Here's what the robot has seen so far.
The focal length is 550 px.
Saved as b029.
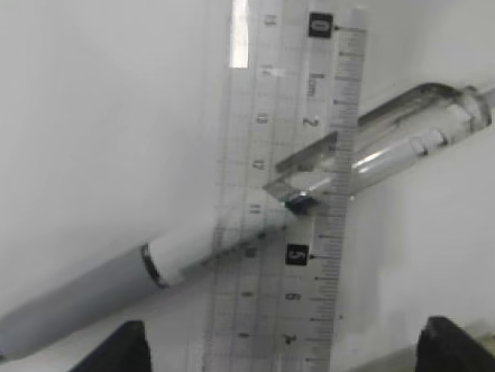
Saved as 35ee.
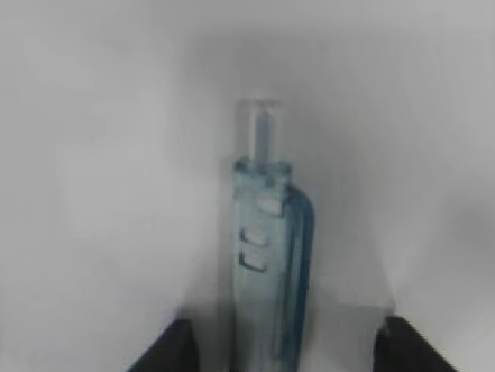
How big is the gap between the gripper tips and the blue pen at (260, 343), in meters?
0.012 meters
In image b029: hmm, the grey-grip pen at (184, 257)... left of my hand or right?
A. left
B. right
A. left
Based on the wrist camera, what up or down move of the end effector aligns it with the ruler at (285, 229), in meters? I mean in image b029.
0.018 meters up
